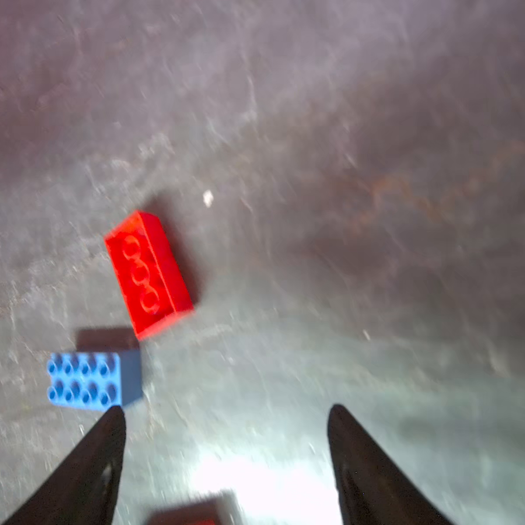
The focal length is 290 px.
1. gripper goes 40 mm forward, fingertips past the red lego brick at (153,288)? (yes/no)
No.
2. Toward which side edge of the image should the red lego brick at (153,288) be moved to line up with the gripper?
Right.
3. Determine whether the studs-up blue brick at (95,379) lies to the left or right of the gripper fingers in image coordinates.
Left.
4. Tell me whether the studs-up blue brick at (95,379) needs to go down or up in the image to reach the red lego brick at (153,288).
Up.
